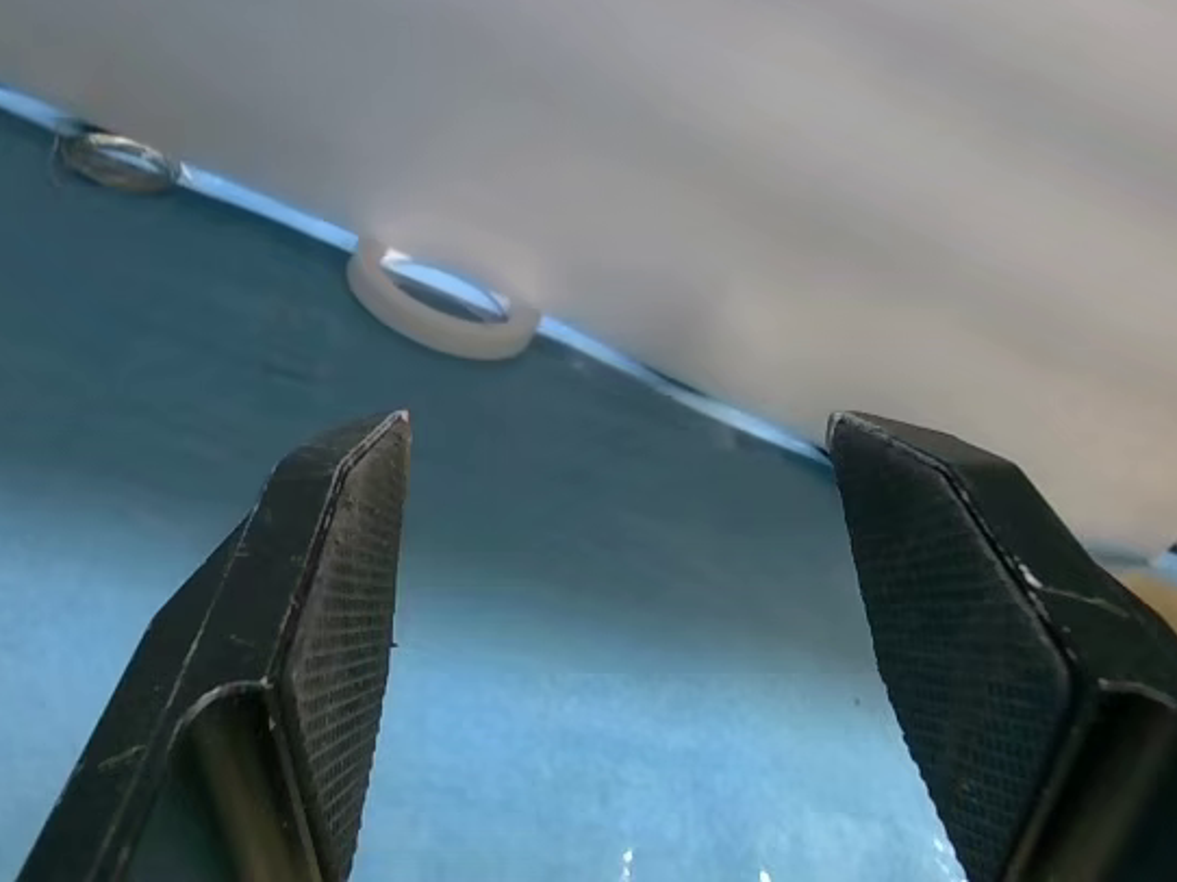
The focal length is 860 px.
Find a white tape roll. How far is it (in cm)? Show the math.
Position in the image: (472, 339)
Endpoints: (347, 270), (525, 347)
Span in the image = √((525 − 347)² + (347 − 270)²) = 194 px
Physical span ≈ 9.3 cm
Distance = focal length × physical span / span in the image = 860 × 9.3 / 194 = 41.2 cm
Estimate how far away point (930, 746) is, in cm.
7.8
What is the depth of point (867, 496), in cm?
9.5
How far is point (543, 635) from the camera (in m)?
0.271
